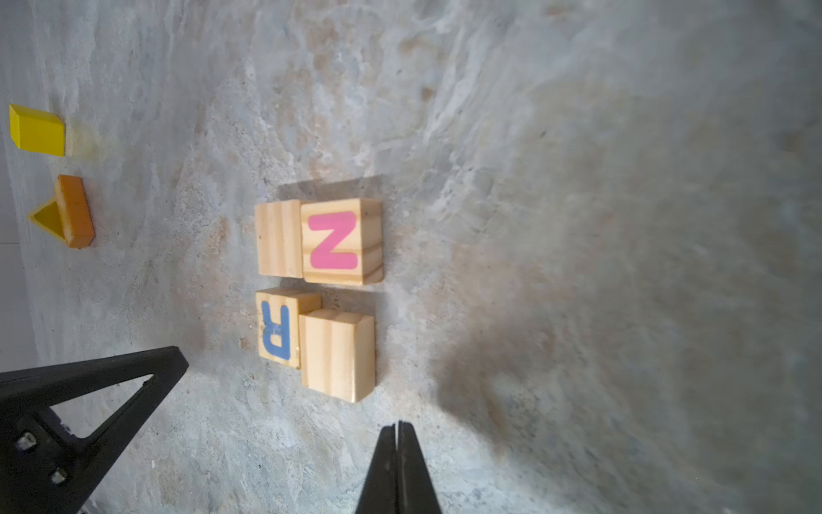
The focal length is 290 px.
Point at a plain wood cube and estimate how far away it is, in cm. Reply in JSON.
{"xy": [338, 356], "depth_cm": 11.4}
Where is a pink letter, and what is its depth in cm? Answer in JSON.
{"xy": [341, 222], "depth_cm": 10.7}
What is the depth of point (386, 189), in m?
0.112
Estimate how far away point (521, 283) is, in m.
0.090
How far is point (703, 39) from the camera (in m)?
0.066
